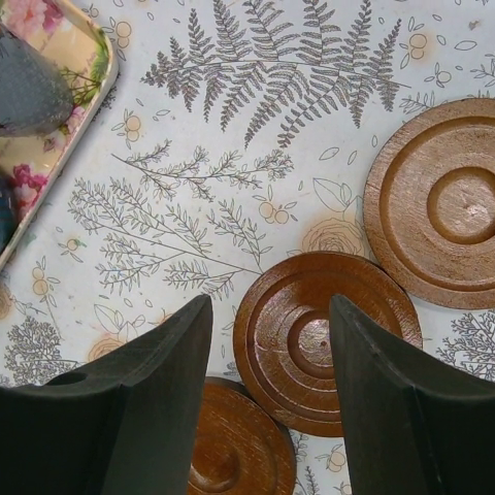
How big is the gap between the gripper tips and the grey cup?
~179 millimeters.

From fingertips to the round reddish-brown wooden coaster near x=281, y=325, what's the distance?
~95 millimeters.

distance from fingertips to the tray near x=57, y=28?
~247 millimeters.

